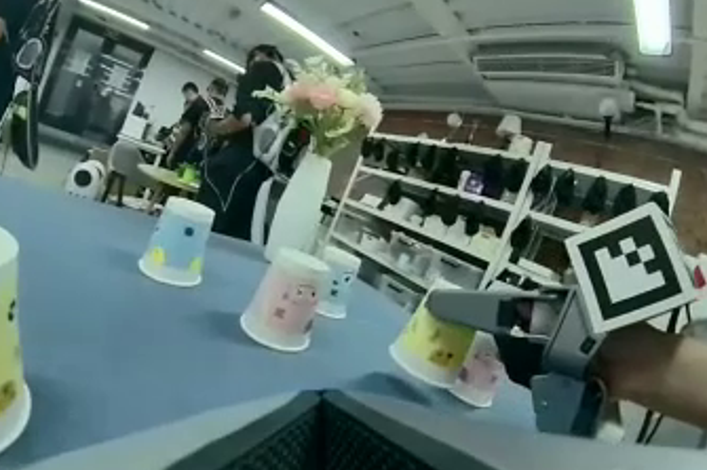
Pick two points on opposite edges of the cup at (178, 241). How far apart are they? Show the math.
True span: about 5.7 cm
Edges: (153, 233), (203, 250)
Apparent span = sqrt((203 - 153)^2 + (250 - 233)^2) = 53 px
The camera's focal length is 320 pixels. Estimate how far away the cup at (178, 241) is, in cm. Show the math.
Depth = focal length * true span / apparent span = 320 * 5.7 / 53 = 34.4 cm
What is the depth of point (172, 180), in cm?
167.2
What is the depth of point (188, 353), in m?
0.226
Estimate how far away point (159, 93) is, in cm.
473.5
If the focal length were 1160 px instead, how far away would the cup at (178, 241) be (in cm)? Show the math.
Depth = focal length * true span / apparent span = 1160 * 5.7 / 53 = 124.8 cm
